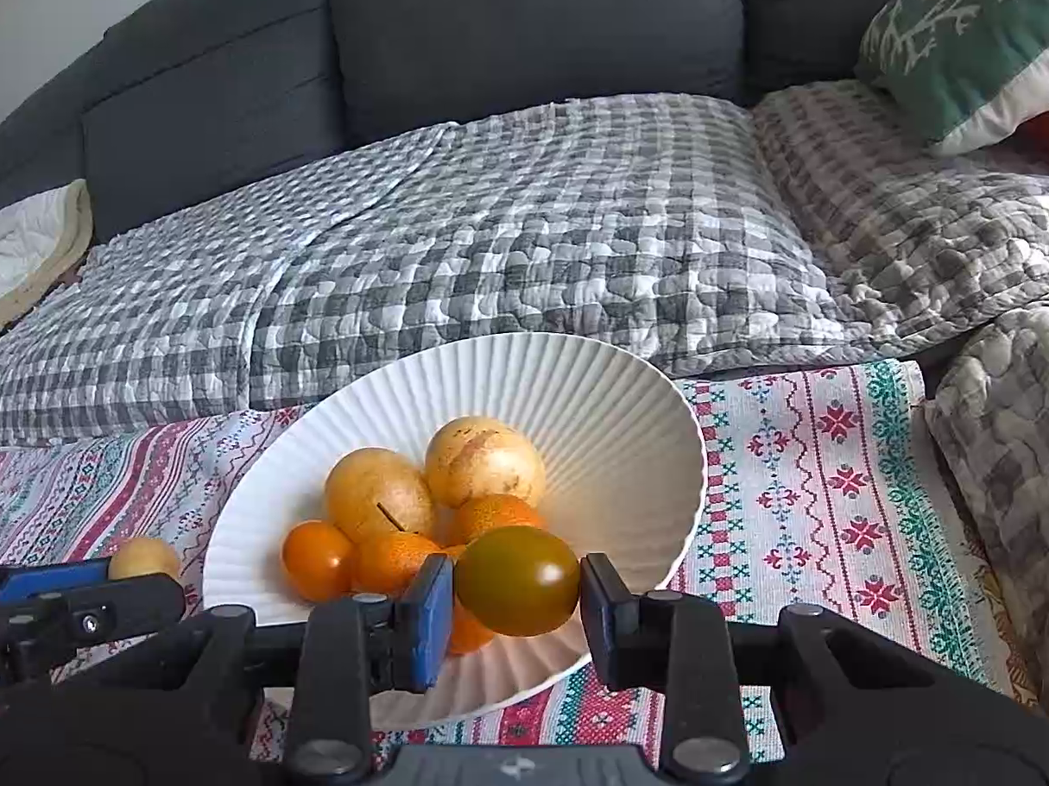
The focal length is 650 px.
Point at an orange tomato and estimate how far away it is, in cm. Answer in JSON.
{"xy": [316, 551], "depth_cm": 23.5}
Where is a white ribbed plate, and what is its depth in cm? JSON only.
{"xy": [618, 438], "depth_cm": 26.4}
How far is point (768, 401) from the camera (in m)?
0.256
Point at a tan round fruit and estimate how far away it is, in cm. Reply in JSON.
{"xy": [475, 458], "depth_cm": 24.3}
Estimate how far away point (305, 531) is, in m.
0.240
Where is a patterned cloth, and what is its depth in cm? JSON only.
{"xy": [704, 236], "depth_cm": 33.7}
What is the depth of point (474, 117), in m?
0.746
